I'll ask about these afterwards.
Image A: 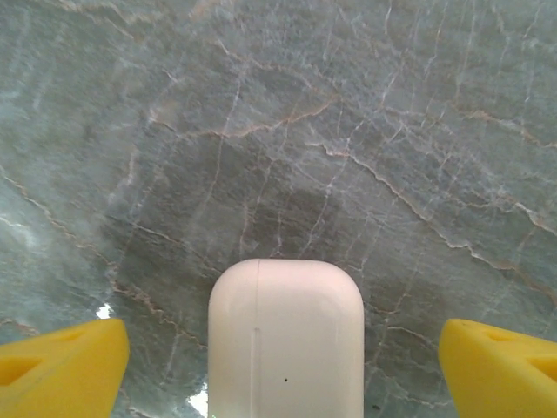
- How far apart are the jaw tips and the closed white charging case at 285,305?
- 9 mm
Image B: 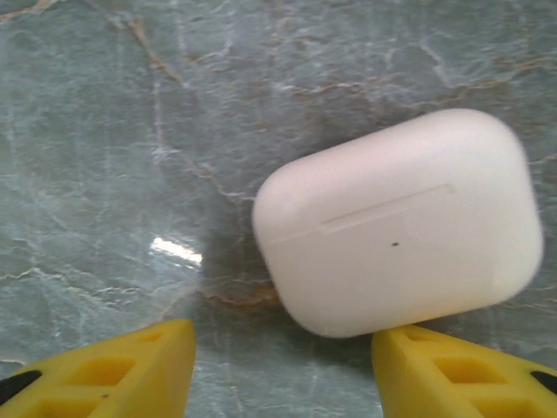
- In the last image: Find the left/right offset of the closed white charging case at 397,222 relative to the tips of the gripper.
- 23 mm to the right
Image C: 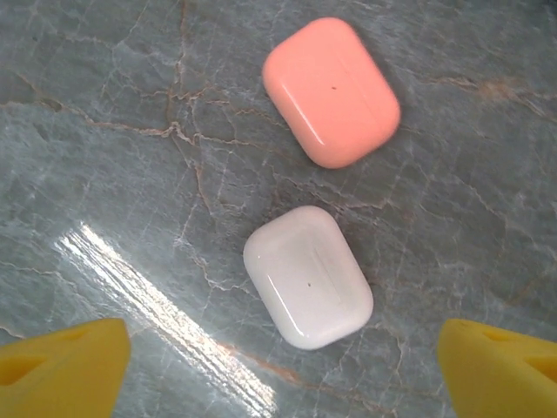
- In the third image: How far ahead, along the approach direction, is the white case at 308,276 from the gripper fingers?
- 45 mm
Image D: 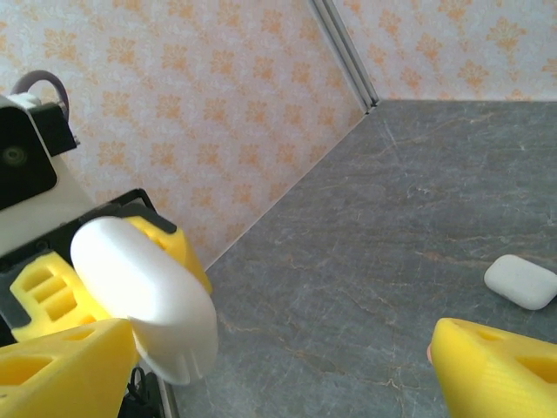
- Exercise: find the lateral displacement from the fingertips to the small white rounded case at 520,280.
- 233 mm to the right
